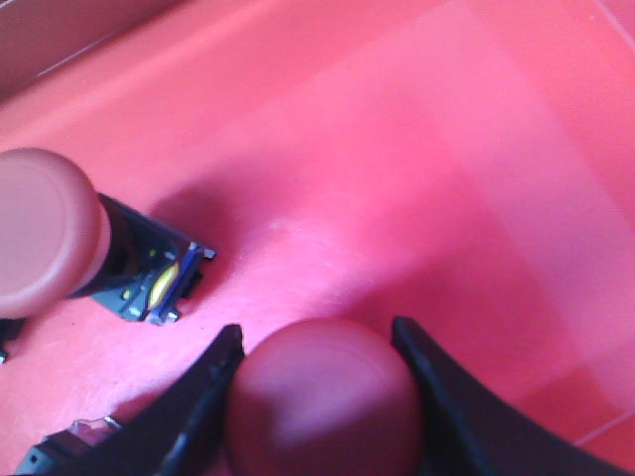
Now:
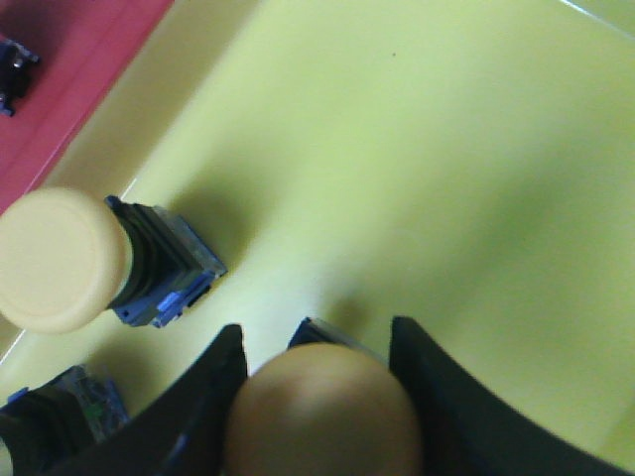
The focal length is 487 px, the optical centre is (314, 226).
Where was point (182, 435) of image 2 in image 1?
on the gripper
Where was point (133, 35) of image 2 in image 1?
out of view
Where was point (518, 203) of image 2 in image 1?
out of view
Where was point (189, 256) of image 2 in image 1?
moved
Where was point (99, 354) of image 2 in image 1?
out of view
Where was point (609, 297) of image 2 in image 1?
out of view
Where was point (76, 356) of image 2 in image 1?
out of view
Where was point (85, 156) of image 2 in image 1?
out of view
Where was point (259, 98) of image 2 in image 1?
out of view
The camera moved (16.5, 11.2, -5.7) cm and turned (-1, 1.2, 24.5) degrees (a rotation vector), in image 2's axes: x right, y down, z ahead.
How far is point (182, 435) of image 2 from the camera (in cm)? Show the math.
Same point in image 1: it moves with the camera, so can't triangulate
Depth by eye ≈ 7.0 cm
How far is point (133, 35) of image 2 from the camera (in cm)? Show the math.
Same point in image 1: out of view, so can't triangulate
Depth by eye ≈ 18.1 cm
